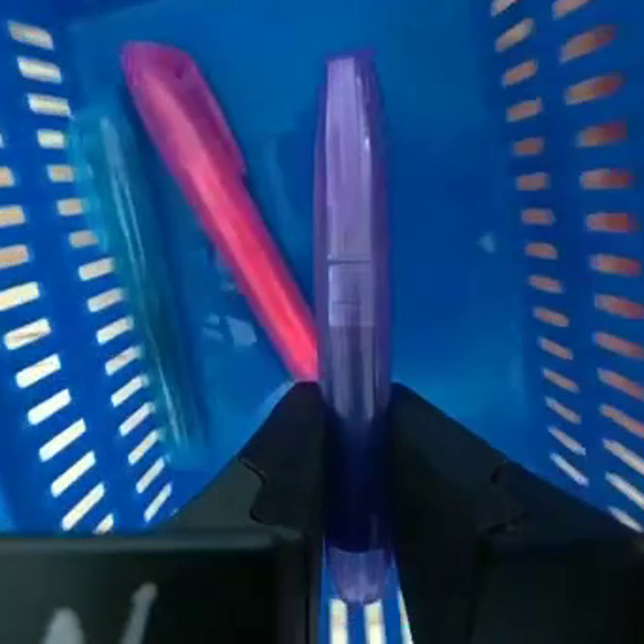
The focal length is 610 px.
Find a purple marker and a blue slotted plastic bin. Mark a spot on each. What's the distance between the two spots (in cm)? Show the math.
Purple marker: at (352, 184), depth ~ 9.1 cm
Blue slotted plastic bin: at (552, 335), depth ~ 12.9 cm
Gap in the image plane ~ 5.2 cm
Depth gap = 12.9 - 9.1 = 3.8 cm
Total distance = sqrt(gap in the image plane**2 + depth gap**2) = sqrt(5.2**2 + 3.8**2) = 6.4 cm
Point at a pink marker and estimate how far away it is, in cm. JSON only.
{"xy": [170, 93], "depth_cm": 12.9}
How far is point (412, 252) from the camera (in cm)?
13.9
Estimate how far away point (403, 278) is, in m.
0.141
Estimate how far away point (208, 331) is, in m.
0.146
